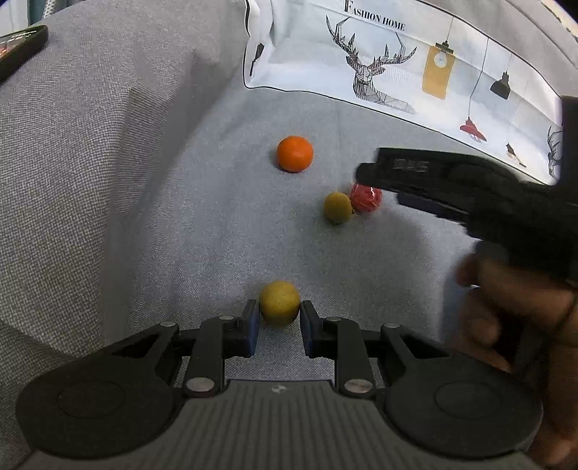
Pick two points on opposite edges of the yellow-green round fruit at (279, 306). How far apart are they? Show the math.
Physical span: about 2.6 cm
Edge pixels: (279, 281), (279, 327)
Apparent span = 327 - 281 = 46 px
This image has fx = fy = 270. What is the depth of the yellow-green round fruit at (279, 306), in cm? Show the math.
Depth = focal length * physical span / apparent span = 270 * 2.6 / 46 = 15.3 cm
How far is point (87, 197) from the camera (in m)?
0.080
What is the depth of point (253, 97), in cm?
34.5
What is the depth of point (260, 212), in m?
0.234
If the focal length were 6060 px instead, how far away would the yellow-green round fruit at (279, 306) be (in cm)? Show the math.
Depth = focal length * physical span / apparent span = 6060 * 2.6 / 46 = 342.5 cm
